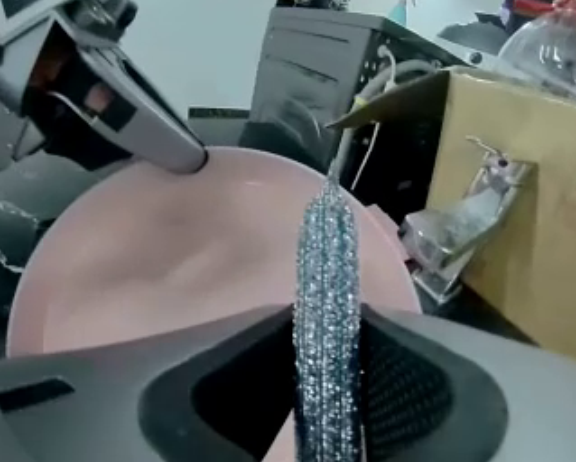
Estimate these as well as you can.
[request] Compute the depth of the surface at (96,33) in camera coordinates.
1. 0.122 metres
2. 1.015 metres
3. 0.247 metres
4. 0.500 metres
[reply] 1
[request] The surface at (501,129) vs the single silver scrubber at (325,258), which is nearer the lens?
1. the single silver scrubber at (325,258)
2. the surface at (501,129)
[reply] 1
[request] Please report the distance between the lens and the surface at (492,291).
1. 0.126 metres
2. 1.257 metres
3. 0.271 metres
4. 0.584 metres
[reply] 3
[request] How far apart, point to point, are the surface at (486,17) and the single silver scrubber at (325,258)?
1. 1.407 metres
2. 0.797 metres
3. 0.256 metres
4. 0.451 metres
[reply] 1
[request] Find the distance between the surface at (425,221) and the surface at (492,291).
1. 0.284 metres
2. 0.190 metres
[reply] 2
[request] What distance is the surface at (486,17) from the camera at?
1. 0.747 metres
2. 0.442 metres
[reply] 1
[request] How far does the camera sit from the surface at (157,174)?
1. 0.096 metres
2. 0.190 metres
[reply] 2
